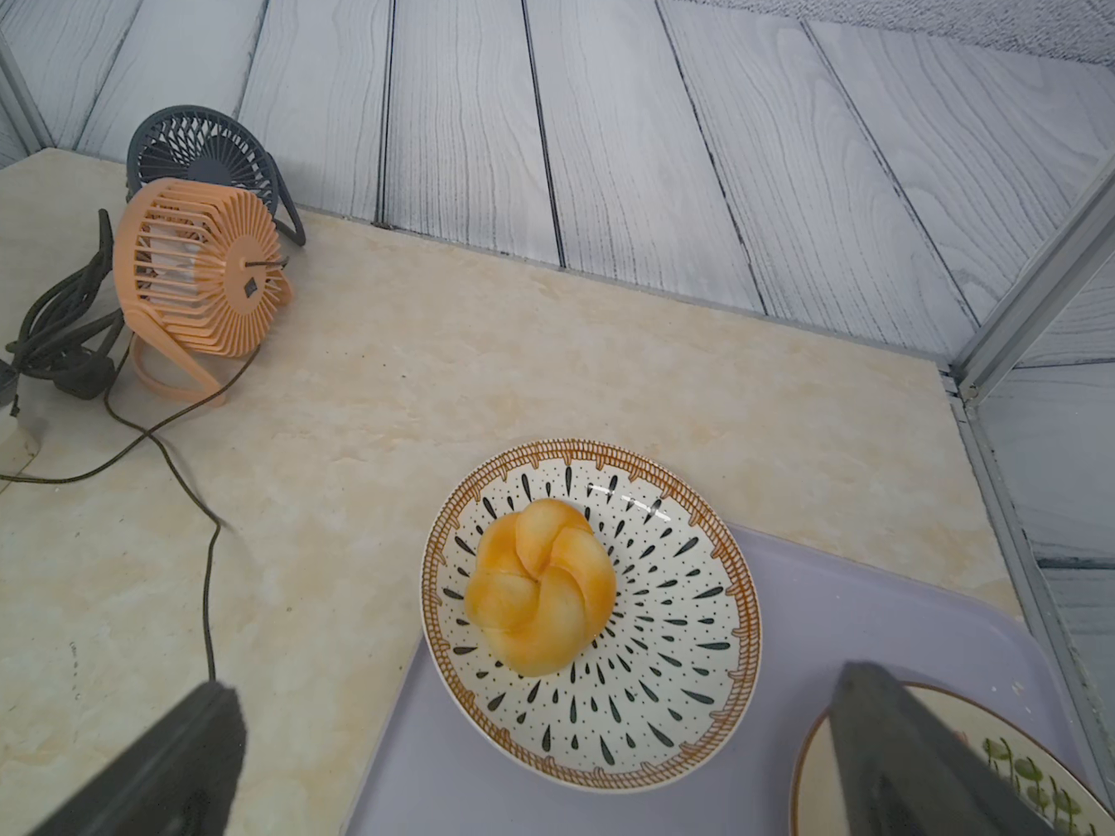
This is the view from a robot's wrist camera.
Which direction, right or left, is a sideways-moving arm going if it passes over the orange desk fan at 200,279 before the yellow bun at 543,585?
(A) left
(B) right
(B)

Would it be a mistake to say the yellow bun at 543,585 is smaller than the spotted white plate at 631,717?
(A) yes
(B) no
(B)

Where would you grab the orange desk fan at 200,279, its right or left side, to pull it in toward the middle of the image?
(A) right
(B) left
(A)

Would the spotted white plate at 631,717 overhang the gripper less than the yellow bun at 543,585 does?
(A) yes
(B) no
(B)

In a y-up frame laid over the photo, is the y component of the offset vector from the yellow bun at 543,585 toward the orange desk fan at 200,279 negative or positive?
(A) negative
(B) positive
(B)

